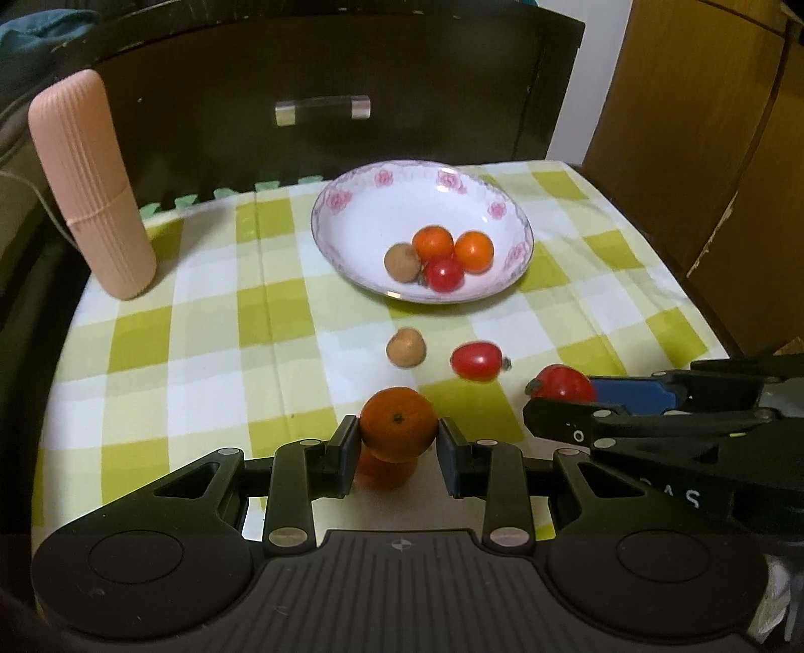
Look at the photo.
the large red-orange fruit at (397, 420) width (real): 1.2 inches
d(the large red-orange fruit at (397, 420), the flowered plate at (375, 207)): 9.6 inches
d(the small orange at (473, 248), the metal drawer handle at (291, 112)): 8.2 inches
